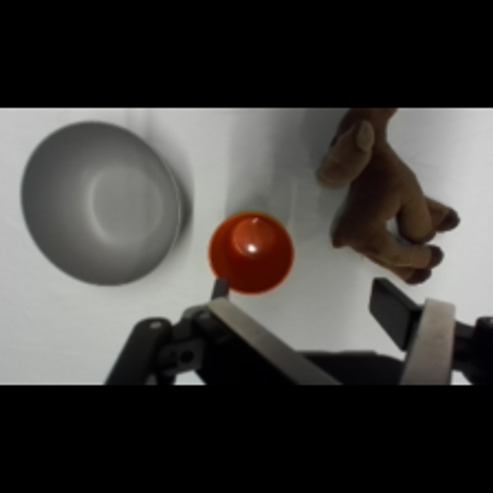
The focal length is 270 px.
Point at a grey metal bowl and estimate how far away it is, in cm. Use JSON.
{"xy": [97, 201], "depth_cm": 34.3}
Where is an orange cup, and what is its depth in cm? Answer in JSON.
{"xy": [249, 249], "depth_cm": 33.6}
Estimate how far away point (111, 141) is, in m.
0.300
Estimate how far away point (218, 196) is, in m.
0.338
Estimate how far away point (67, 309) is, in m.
0.379
